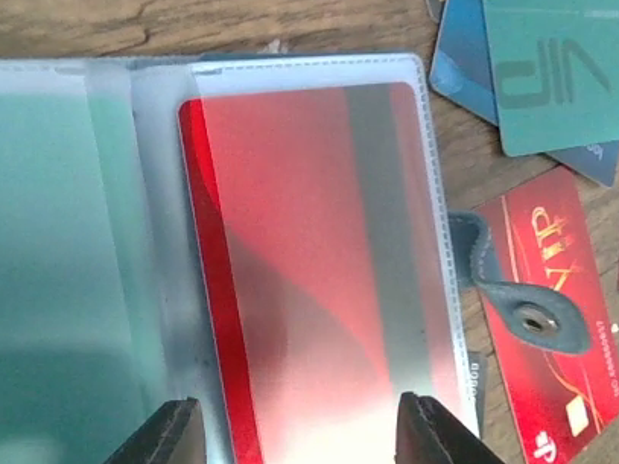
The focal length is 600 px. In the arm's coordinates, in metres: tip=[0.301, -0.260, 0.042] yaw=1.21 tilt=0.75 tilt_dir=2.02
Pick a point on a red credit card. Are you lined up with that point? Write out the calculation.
Red credit card: at (563, 397)
Going straight down, the gripper lands at: (240, 407)
Offset right in the picture ~ 0.116 m
Offset up in the picture ~ -0.015 m
Picture right, in the arm's axes = (cos(yaw), sin(yaw)) = (cos(1.21), sin(1.21)) = (0.353, 0.936)
Picture up, in the arm's axes = (-sin(yaw), cos(yaw)) = (-0.936, 0.353)
Move = offset right * picture right + offset up * picture up = 0.116 * (0.353, 0.936) + (-0.015) * (-0.936, 0.353) = (0.055, 0.103) m
Goal = tip + move = (0.301, -0.260) + (0.055, 0.103) = (0.356, -0.157) m
Length of the move = sqrt(0.055**2 + 0.103**2) = 0.117 m
Lined up (within 0.02 m)? 0.117 >= 0.02, so no
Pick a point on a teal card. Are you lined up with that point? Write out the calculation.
Teal card: at (571, 40)
Going straight down, the gripper lands at: (240, 407)
Offset right in the picture ~ 0.118 m
Offset up in the picture ~ 0.097 m
Picture right, in the arm's axes = (cos(yaw), sin(yaw)) = (cos(1.21), sin(1.21)) = (0.353, 0.936)
Picture up, in the arm's axes = (-sin(yaw), cos(yaw)) = (-0.936, 0.353)
Move = offset right * picture right + offset up * picture up = 0.118 * (0.353, 0.936) + 0.097 * (-0.936, 0.353) = (-0.049, 0.145) m
Goal = tip + move = (0.301, -0.260) + (-0.049, 0.145) = (0.252, -0.115) m
Length of the move = sqrt((-0.049)**2 + 0.145**2) = 0.153 m
Lined up (within 0.02 m)? 0.153 >= 0.02, so no
